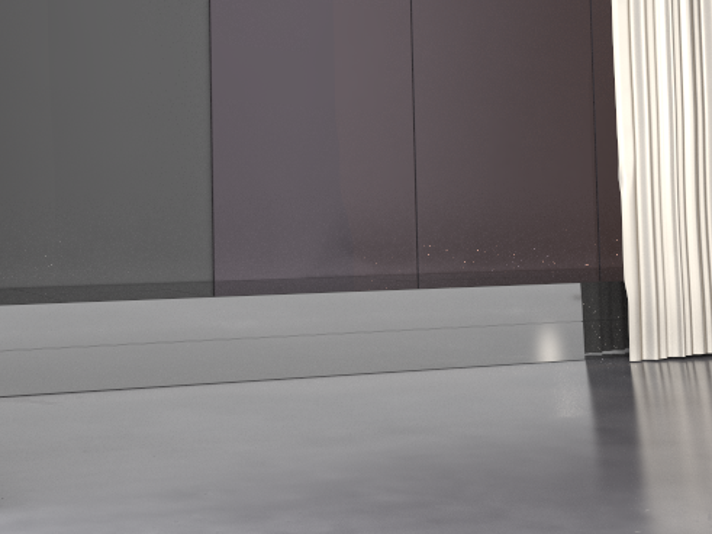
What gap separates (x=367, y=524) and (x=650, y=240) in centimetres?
291

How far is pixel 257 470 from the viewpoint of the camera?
300cm

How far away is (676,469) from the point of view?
3.04m

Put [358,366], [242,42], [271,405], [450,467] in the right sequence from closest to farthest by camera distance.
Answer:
[450,467] < [271,405] < [358,366] < [242,42]

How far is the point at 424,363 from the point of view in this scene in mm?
4883

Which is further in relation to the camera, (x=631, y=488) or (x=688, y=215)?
(x=688, y=215)

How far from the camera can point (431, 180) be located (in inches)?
237

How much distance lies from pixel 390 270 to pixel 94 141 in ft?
4.91

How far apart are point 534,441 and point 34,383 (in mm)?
1740

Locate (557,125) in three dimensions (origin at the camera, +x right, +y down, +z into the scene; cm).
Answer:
(97, -69, 633)

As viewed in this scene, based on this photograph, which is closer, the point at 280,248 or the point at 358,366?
the point at 358,366

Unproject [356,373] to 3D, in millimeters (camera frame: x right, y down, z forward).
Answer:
(-4, 384, 4762)

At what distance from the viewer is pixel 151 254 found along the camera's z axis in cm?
547

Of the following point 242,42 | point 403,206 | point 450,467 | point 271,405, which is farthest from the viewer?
point 403,206

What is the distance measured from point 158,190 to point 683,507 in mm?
3271

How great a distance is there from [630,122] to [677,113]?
231 mm

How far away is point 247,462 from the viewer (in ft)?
10.2

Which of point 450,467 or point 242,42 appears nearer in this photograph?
point 450,467

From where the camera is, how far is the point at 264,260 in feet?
18.6

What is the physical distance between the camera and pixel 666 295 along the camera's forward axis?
5190mm

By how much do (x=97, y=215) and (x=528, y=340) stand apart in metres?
1.83

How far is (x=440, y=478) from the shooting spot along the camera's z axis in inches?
115

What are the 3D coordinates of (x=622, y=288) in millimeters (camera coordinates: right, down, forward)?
(1051, 76, 5271)
